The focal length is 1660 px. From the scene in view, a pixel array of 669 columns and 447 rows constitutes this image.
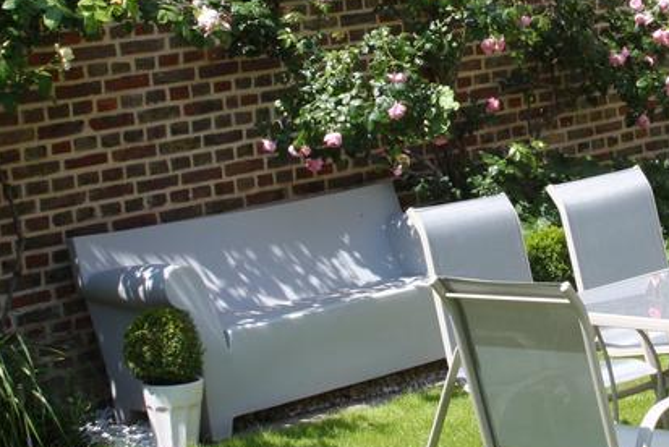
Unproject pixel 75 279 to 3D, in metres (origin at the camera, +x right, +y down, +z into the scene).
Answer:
(-1.06, 0.23, 6.98)

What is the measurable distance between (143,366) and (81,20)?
1.29 meters

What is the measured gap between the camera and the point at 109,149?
710cm

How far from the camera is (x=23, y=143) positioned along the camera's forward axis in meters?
6.87

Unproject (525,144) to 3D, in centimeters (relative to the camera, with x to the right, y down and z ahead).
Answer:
(89, -37, 772)

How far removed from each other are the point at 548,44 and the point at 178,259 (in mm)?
2276

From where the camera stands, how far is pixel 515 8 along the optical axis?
24.2ft

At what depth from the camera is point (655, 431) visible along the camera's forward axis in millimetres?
4494

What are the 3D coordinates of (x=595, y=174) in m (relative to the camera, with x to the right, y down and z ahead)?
(1.27, -0.24, 8.01)

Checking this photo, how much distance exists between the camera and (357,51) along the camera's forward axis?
7.20 m

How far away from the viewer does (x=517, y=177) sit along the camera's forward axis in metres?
7.63

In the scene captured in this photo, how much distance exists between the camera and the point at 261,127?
731 centimetres

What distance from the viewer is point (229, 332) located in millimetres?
6502

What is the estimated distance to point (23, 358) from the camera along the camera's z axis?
6.37m

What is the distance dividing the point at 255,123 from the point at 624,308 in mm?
2941

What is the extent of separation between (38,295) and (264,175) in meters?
1.19

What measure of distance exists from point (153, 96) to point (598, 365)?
11.6ft

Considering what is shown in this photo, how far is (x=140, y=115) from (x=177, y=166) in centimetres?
28
